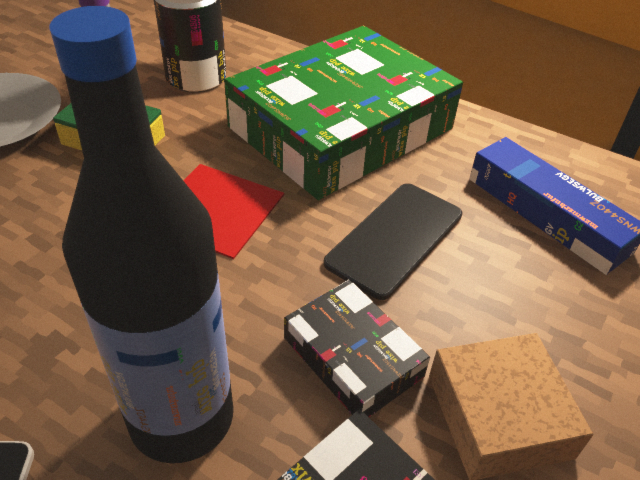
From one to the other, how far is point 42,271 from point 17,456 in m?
0.177

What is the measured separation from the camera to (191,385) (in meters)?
0.376

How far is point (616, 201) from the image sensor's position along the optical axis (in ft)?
2.120

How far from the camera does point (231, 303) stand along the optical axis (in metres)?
0.535

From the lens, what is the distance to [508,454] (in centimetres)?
41.4

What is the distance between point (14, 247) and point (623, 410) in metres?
0.527

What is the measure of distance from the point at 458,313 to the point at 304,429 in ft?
0.553

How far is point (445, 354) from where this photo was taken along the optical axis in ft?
1.514

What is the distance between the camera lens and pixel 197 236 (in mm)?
317

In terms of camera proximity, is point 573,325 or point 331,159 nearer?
point 573,325

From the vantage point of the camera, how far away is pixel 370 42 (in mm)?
733

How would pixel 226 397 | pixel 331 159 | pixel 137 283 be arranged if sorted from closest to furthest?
pixel 137 283
pixel 226 397
pixel 331 159

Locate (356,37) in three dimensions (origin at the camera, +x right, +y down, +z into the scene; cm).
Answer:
(4.3, -23.7, 74.0)

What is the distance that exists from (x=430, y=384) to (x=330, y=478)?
0.390 ft

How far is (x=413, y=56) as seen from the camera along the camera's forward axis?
0.714 meters

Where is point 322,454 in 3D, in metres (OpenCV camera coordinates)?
(0.002, 0.142, 0.419)

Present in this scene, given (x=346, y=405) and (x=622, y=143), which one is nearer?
(x=346, y=405)
